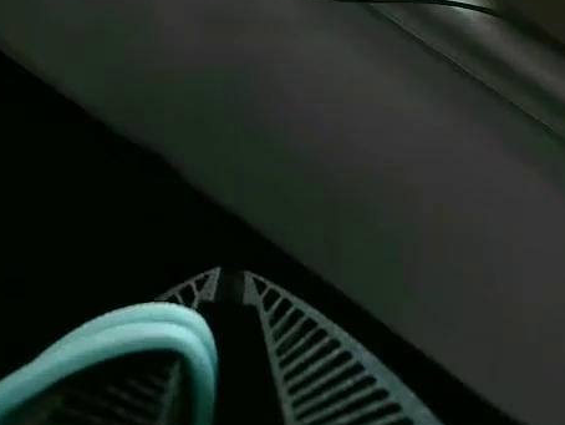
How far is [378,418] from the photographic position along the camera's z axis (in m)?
0.091

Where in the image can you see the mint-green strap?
[116,348]

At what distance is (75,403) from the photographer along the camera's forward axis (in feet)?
0.302

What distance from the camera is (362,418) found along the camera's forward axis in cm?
9.1

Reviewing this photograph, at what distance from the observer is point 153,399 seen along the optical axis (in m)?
0.094
